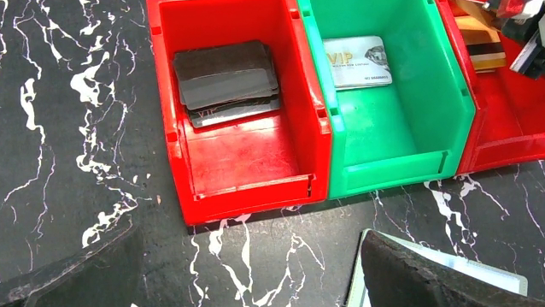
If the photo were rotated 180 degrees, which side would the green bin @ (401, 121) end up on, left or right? Left
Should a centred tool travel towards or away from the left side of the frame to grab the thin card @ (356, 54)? Away from
